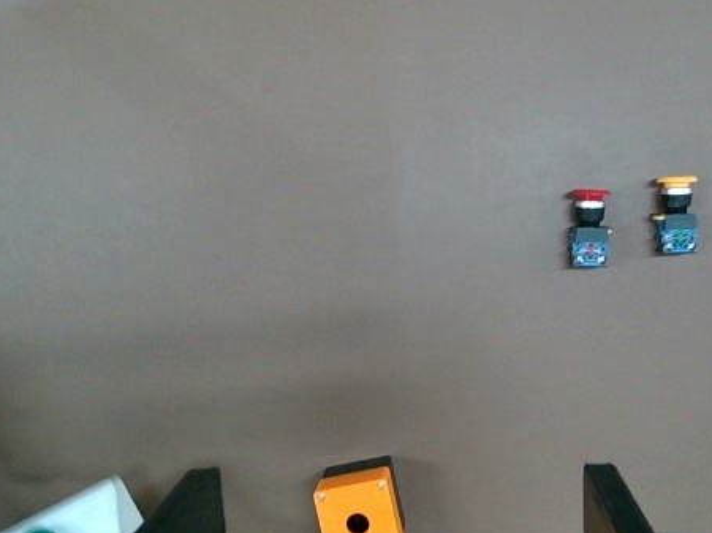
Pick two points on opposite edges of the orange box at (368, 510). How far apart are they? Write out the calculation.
Actual size ≈ 7.8 cm
Edges: (318, 521), (399, 504)
Size in pixels = √((399 - 318)² + (521 - 504)²) = 83 px
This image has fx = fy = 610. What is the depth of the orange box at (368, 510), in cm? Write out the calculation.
Distance = focal length × actual size / size in pixels = 610 × 7.8 / 83 = 57.3 cm
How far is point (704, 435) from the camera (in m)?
0.64
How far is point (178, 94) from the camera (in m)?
0.62
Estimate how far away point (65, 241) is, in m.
0.63
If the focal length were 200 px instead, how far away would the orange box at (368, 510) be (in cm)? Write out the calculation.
Distance = focal length × actual size / size in pixels = 200 × 7.8 / 83 = 18.8 cm
